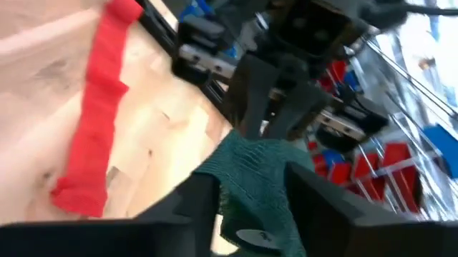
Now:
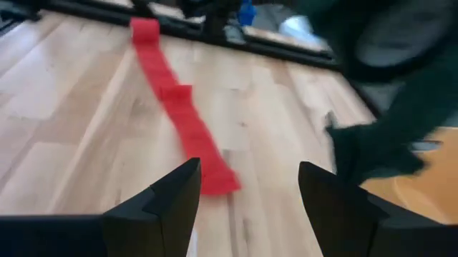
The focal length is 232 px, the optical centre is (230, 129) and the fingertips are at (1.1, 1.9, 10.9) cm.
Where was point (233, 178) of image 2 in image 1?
[101, 201]
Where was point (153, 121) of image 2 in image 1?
[62, 93]
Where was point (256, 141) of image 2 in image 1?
[150, 176]
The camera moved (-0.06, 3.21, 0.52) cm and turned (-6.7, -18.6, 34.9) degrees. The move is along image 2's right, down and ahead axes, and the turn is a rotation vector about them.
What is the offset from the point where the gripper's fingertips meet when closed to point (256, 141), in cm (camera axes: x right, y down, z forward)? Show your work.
Match in image 1: (150, 176)
Lens distortion: small
Corrected for the turn = (150, 176) rotated by (6.7, 18.6, -34.9) degrees = (255, 162)
Disparity in y = 162 − 141 = 21 px
Pixels from centre = 162 − 129 = 33 px
Depth = (focal length × move down − pixels from centre × move ahead) ÷ disparity = (232 × 3.21 − 33 × 0.52) ÷ 21 = (744.72 − 17.16) ÷ 21 = 727.56 ÷ 21 = 34.6 cm
Right of the camera = (x − centre x) × depth ÷ focal length = (256 − 230) × 34.6 ÷ 232 = 3.9 cm
Down from the camera = (y − centre y) × depth ÷ focal length = (141 − 129) × 34.6 ÷ 232 = 1.8 cm
Offset = (right, down, depth) − fingertips = (3.9, 1.8, 34.6) − (1.1, 1.9, 10.9) = (2.8, -0.1, 23.7) cm
Is that point where the fingertips would close? no
